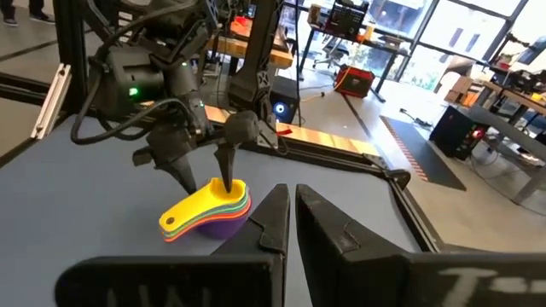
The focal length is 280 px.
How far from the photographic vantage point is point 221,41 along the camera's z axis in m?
1.413

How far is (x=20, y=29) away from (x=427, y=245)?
4.039 meters

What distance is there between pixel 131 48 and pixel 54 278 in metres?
0.282

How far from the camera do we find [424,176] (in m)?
2.470

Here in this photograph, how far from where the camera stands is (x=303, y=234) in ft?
0.303

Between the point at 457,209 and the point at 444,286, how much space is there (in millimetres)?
2593

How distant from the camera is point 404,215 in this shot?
1.922 ft

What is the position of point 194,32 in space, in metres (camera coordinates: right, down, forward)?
(-0.089, -0.146, 0.335)

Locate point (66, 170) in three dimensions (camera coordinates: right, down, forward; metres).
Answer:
(-0.337, 0.027, 0.461)

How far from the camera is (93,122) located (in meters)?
0.583

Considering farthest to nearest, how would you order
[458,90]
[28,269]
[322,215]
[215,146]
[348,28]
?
[458,90] → [348,28] → [215,146] → [28,269] → [322,215]

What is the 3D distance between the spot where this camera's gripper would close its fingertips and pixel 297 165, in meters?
0.540

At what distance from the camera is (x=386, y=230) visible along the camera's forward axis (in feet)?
1.770

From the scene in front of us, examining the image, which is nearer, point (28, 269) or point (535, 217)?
point (28, 269)

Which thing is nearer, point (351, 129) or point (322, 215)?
point (322, 215)

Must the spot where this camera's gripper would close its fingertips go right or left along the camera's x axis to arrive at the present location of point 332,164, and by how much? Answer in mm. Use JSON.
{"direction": "right", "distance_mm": 141}

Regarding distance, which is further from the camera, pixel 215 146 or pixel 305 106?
pixel 305 106

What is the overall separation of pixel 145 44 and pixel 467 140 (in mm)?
3328

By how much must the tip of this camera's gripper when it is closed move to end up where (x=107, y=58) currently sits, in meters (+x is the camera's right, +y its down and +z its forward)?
(-0.183, -0.121, 0.187)

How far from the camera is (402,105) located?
12.621 ft

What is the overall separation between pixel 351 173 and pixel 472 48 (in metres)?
4.718

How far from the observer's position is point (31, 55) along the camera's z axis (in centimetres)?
248.7

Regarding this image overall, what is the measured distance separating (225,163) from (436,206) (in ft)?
7.261

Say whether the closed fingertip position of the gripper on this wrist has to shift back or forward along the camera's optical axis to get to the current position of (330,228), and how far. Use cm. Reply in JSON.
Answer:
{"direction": "back", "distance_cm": 3.8}

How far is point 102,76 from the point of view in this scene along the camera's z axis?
0.302 m

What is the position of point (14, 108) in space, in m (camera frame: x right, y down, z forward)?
(-0.514, -0.091, 0.556)

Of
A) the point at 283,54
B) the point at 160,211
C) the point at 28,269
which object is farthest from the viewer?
the point at 283,54
